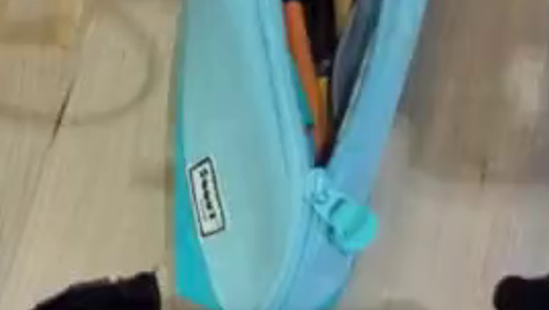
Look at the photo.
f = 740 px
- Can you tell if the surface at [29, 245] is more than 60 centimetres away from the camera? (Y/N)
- N.
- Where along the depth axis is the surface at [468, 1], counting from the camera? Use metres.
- About 0.410 metres.
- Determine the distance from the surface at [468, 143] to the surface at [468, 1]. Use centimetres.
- About 7.7 centimetres.
